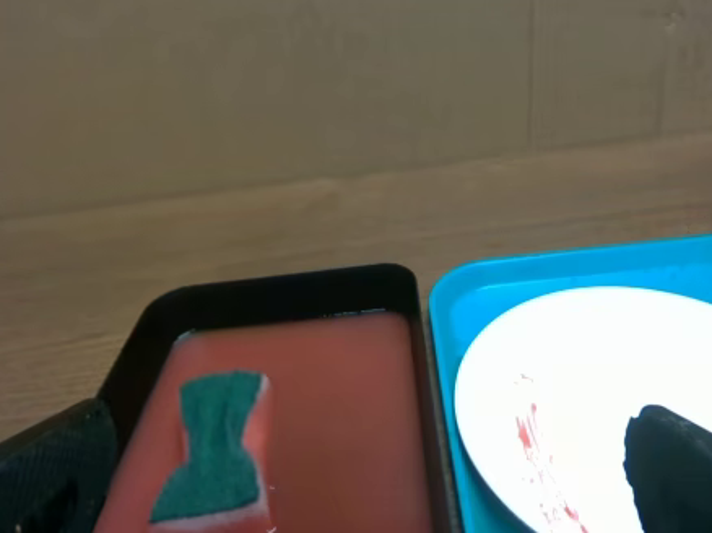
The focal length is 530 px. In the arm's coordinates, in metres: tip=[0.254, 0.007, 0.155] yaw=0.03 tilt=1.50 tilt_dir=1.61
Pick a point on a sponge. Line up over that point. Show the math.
Sponge: pixel (213, 501)
Where the gripper would land: below the picture
Error right in the picture ≈ -0.089 m
Error up in the picture ≈ 0.082 m
Picture right, in the arm's axes = (cos(yaw), sin(yaw)) = (cos(0.03), sin(0.03)) = (1.000, 0.030)
Picture up, in the arm's axes = (-sin(yaw), cos(yaw)) = (-0.030, 1.000)
Move = error right × picture right + error up × picture up = -0.089 × (1.000, 0.030) + 0.082 × (-0.030, 1.000) = (-0.091, 0.079) m
New position = tip + move = (0.254, 0.007) + (-0.091, 0.079) = (0.163, 0.086) m
Length of the move = √((-0.091)² + 0.079²) = 0.121 m
Already lined up (within 0.02 m)? 0.121 ≥ 0.02, so no
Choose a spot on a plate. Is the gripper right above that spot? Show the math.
Plate: pixel (595, 351)
Where the gripper would land: below the picture
Error right in the picture ≈ 0.118 m
Error up in the picture ≈ 0.178 m
Picture right, in the arm's axes = (cos(yaw), sin(yaw)) = (cos(0.03), sin(0.03)) = (1.000, 0.030)
Picture up, in the arm's axes = (-sin(yaw), cos(yaw)) = (-0.030, 1.000)
Move = error right × picture right + error up × picture up = 0.118 × (1.000, 0.030) + 0.178 × (-0.030, 1.000) = (0.113, 0.182) m
New position = tip + move = (0.254, 0.007) + (0.113, 0.182) = (0.367, 0.189) m
Length of the move = √(0.113² + 0.182²) = 0.214 m
Lined up (within 0.02 m)? 0.214 ≥ 0.02, so no
